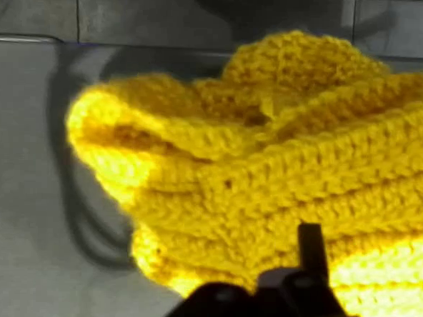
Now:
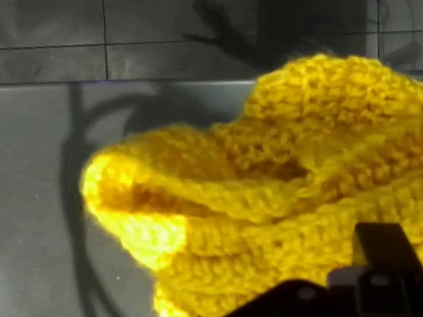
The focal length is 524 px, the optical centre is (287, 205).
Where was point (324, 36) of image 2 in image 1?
out of view
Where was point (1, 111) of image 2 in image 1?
out of view
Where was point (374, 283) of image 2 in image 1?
on the gripper
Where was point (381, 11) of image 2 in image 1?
out of view
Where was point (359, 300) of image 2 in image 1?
on the gripper
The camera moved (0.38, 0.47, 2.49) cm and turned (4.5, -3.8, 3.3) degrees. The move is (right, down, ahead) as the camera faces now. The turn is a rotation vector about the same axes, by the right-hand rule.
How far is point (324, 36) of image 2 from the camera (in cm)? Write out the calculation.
Same point in image 1: out of view, so can't triangulate
Depth ≈ 112.9 cm
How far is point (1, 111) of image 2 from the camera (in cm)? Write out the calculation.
Same point in image 1: out of view, so can't triangulate
Depth ≈ 25.5 cm
